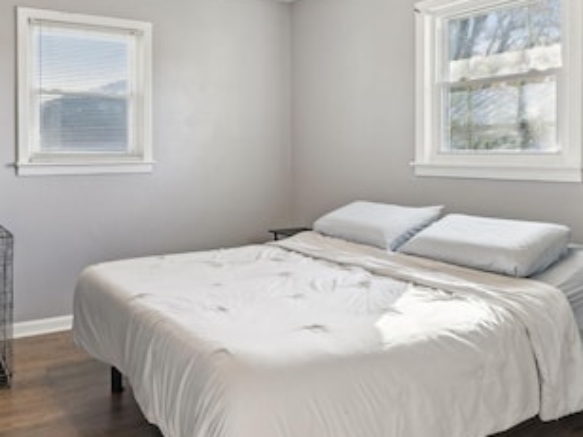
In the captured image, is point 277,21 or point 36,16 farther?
point 277,21

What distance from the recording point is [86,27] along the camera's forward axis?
378cm

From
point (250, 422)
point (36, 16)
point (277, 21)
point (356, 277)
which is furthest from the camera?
point (277, 21)

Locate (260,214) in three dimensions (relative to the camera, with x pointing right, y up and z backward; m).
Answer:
(-0.29, 0.05, -4.97)

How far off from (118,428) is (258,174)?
2.69 meters

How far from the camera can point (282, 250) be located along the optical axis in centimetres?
354

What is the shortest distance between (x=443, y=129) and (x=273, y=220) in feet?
5.74

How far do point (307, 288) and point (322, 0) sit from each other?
2.80 m

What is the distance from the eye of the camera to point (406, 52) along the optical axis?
3974 millimetres

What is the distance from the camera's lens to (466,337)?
2.26m

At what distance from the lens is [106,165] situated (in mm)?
3980

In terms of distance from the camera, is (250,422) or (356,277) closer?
(250,422)

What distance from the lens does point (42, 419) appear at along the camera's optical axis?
105 inches

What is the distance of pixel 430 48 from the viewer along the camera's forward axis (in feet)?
12.7

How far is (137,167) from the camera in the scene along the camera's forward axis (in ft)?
13.6

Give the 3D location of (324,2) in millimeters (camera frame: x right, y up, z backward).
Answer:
(258, 1768, -4562)

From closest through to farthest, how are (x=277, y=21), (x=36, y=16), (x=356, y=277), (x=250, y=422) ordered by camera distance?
(x=250, y=422), (x=356, y=277), (x=36, y=16), (x=277, y=21)

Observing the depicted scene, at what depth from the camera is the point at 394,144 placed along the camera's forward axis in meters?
4.15

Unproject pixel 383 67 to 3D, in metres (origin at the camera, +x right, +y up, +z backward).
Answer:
(0.64, 1.10, -4.15)

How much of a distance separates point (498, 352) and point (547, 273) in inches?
28.3

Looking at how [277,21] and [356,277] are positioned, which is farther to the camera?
[277,21]

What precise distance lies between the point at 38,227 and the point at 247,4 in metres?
2.51

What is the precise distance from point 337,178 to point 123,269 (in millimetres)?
2215
